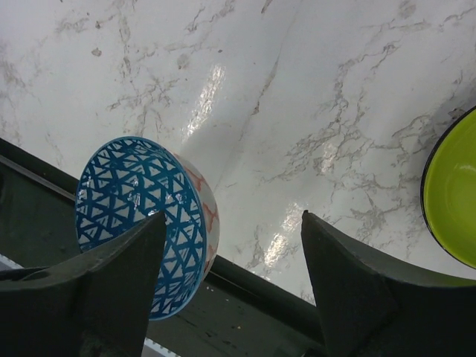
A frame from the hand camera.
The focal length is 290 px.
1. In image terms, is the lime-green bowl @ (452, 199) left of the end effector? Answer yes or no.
no
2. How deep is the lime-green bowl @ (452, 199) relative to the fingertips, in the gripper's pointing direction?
6.5 centimeters
